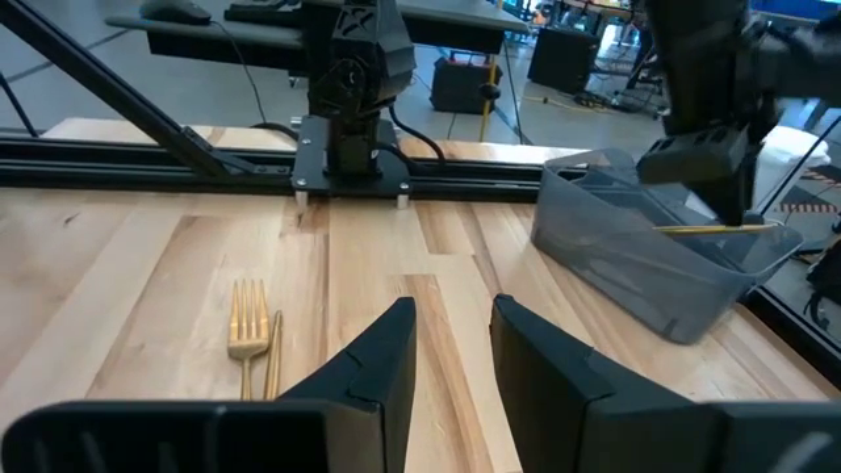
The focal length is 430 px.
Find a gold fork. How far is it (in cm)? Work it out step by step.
Position in the image: (250, 308)
Edges: (228, 337), (269, 341)
Size in pixels = sqrt((269 - 228)^2 + (341 - 337)^2) = 41 px
Real size: about 2.7 cm
Distance = focal length * real size / size in pixels = 430 * 2.7 / 41 = 28.3 cm
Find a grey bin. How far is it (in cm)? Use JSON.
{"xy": [676, 276], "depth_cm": 33.3}
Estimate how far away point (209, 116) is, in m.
2.166
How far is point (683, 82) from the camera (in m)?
0.291
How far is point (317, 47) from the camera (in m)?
0.381
